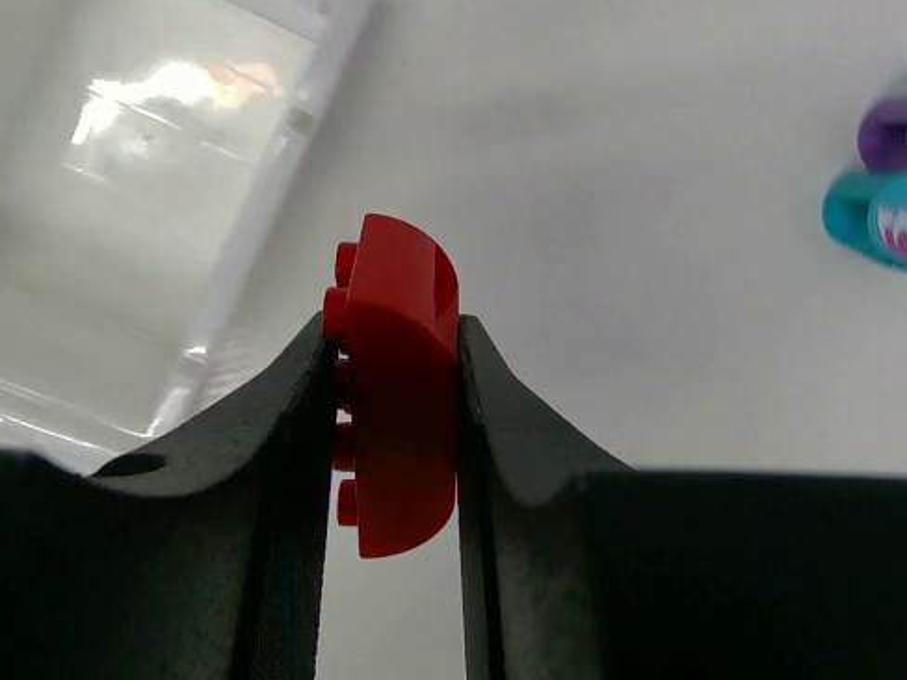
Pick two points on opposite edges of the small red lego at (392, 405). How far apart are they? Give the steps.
Actual size ≈ 6.6 cm
Edge pixels: (392, 218), (392, 556)
Size in pixels = 556 − 218 = 338 px
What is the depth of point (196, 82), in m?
0.297
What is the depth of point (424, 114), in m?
0.313
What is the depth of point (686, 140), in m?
0.331
